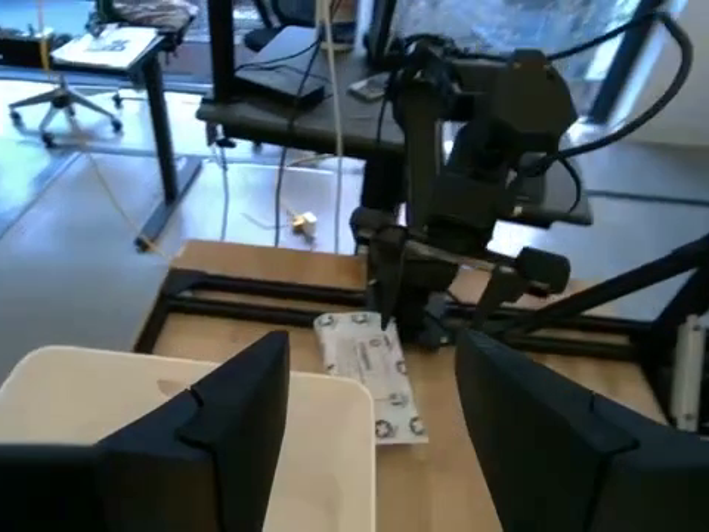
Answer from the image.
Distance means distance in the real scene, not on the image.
1. need distance pixel column 74, row 259 to pixel column 548, row 393
approx. 2.18 m
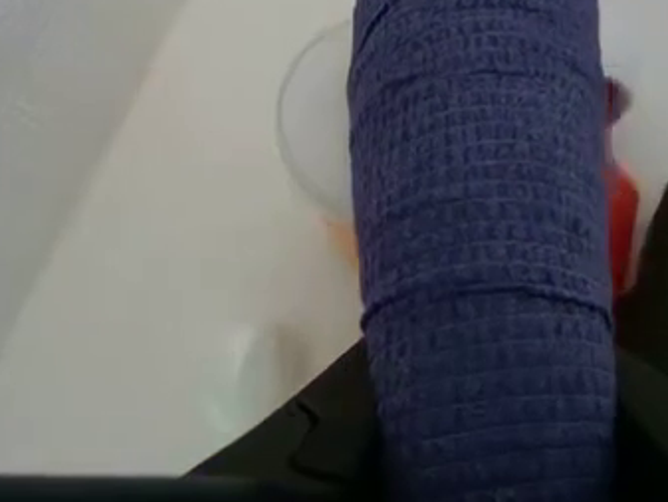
2. need distance pixel column 373, row 449 to pixel column 546, row 381
approx. 0.02 m
